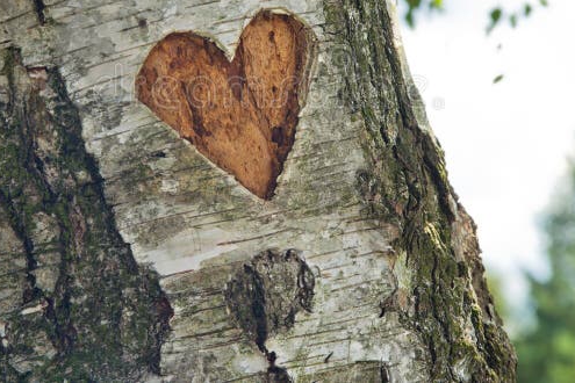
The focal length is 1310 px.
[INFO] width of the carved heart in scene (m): 0.120
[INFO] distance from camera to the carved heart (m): 0.975
